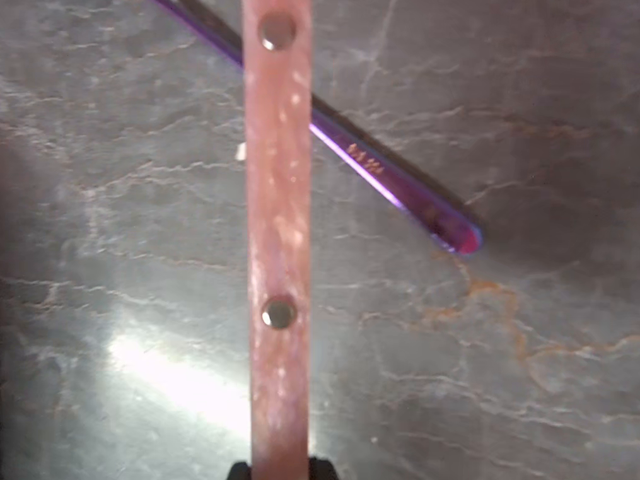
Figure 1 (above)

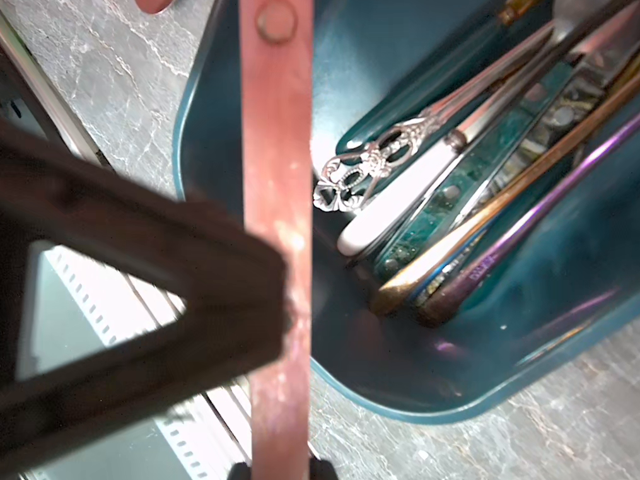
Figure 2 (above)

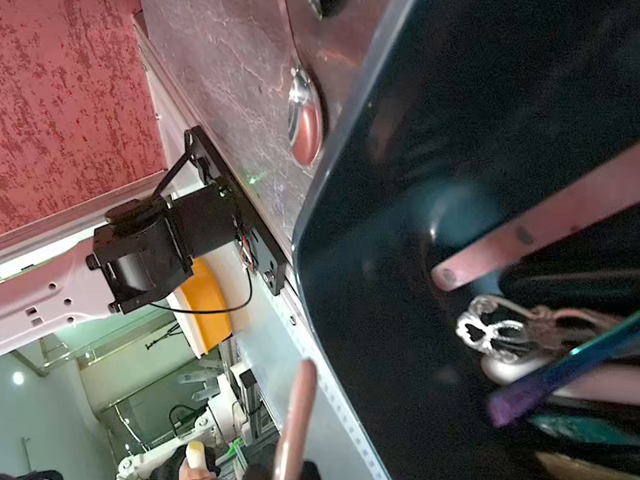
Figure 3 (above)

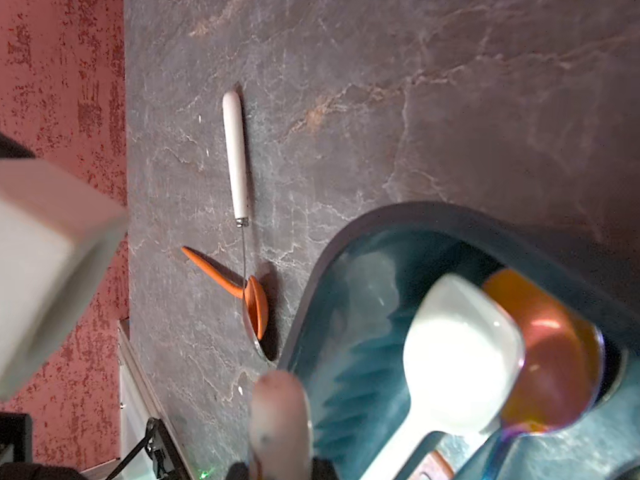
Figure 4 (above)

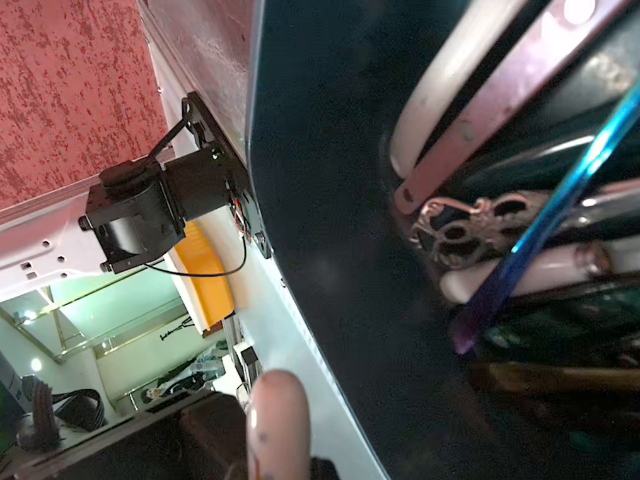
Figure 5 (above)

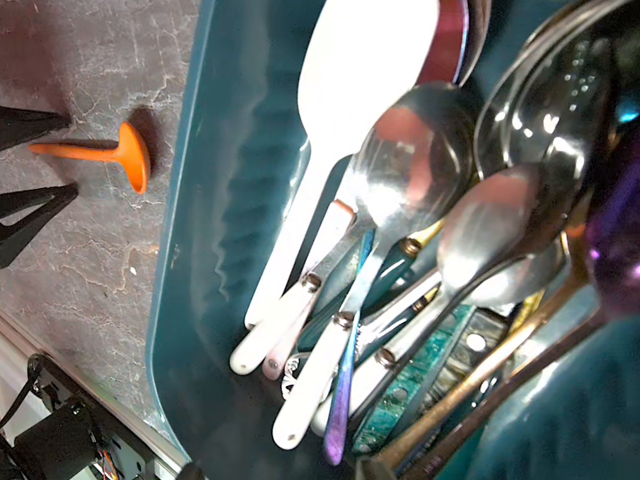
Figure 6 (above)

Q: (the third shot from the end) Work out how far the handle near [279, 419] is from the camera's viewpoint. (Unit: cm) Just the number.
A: 8.3
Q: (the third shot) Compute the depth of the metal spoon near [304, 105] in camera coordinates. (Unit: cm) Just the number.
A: 24.2
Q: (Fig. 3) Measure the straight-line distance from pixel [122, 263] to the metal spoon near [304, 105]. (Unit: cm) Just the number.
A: 22.7
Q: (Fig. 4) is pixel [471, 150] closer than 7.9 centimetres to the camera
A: No
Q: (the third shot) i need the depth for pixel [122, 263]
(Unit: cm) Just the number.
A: 36.5
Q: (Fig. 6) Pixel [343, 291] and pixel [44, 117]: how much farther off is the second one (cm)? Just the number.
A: 7.5
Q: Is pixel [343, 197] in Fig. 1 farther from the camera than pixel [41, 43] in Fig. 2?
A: No
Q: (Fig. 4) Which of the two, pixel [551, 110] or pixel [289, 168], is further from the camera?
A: pixel [289, 168]
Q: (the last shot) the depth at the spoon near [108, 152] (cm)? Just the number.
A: 27.2
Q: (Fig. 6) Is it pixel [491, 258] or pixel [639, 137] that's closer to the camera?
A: pixel [639, 137]
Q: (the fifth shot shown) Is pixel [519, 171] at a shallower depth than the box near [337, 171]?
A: Yes
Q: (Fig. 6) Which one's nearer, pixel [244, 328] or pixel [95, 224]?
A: pixel [244, 328]
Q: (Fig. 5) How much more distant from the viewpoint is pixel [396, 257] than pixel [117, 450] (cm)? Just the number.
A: 7.6
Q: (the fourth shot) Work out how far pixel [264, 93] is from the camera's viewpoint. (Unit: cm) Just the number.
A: 27.0
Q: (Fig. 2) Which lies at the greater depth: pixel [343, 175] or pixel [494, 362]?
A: pixel [343, 175]
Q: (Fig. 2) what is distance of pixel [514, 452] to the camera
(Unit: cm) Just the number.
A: 23.6
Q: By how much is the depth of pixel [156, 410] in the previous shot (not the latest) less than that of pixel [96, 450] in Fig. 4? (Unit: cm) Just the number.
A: 59.7
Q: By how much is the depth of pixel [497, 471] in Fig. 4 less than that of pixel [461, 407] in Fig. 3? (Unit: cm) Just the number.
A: 4.1
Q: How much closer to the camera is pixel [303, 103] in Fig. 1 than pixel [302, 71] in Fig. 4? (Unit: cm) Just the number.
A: 16.5
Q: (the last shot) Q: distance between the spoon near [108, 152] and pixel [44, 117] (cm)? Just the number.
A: 5.6
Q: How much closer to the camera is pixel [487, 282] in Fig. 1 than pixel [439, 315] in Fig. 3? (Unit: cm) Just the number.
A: 5.5
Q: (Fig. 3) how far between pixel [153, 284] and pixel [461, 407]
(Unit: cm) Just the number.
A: 29.0
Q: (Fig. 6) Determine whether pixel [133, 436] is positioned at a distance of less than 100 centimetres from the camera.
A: Yes
